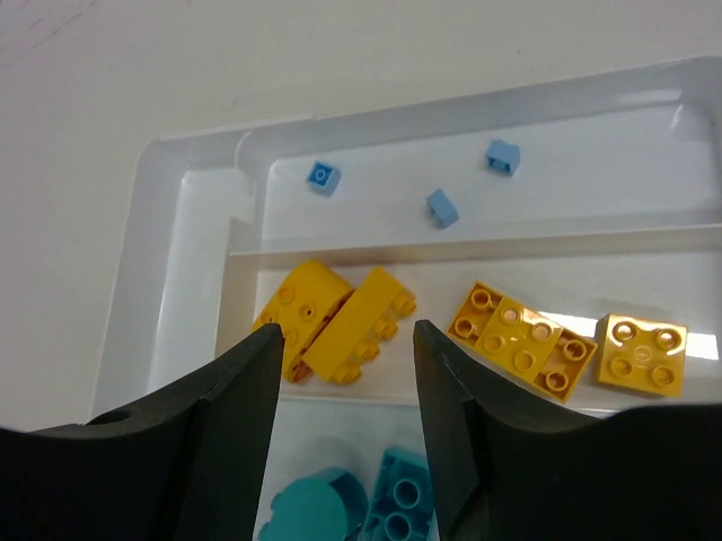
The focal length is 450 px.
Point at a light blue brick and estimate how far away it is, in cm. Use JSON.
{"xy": [442, 209], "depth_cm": 24.4}
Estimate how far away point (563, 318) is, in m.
0.225
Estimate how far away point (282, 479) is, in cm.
25.6
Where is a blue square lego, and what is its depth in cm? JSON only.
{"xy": [502, 154], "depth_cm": 24.0}
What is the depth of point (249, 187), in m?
0.314
